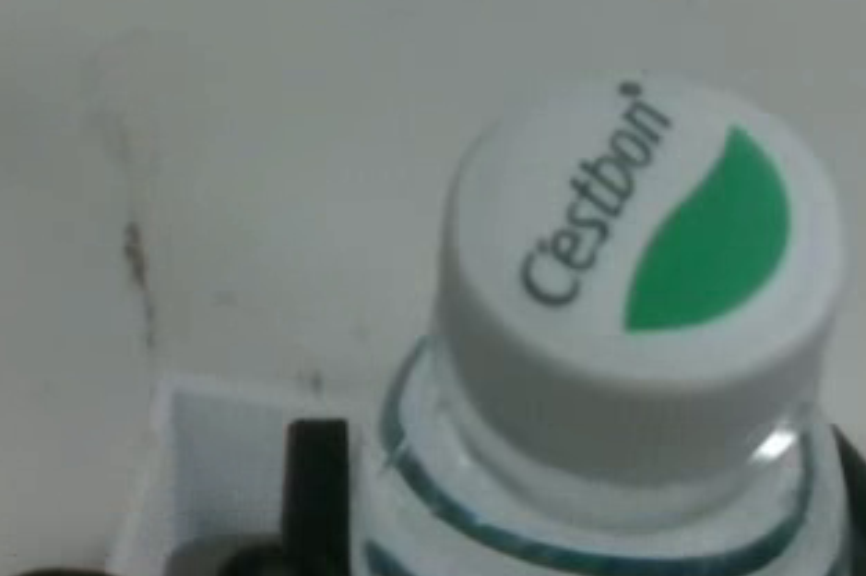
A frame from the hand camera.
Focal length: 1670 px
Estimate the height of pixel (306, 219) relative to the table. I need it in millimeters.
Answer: 0 mm
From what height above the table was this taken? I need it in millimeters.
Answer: 381 mm
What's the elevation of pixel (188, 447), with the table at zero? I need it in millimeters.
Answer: 46 mm
